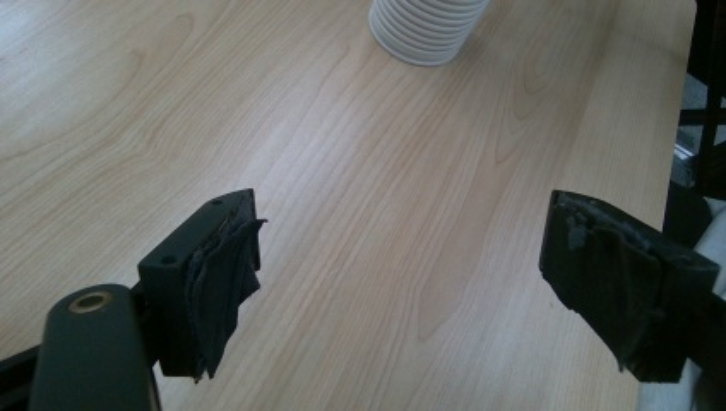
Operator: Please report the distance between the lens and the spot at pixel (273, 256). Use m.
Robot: 0.191 m
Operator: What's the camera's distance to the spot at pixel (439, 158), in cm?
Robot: 23.9 cm
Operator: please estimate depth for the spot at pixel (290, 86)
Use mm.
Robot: 234 mm
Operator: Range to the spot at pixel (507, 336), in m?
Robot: 0.203 m
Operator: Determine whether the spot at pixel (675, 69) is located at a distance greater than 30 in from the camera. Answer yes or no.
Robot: No
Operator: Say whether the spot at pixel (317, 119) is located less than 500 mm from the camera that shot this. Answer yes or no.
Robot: Yes
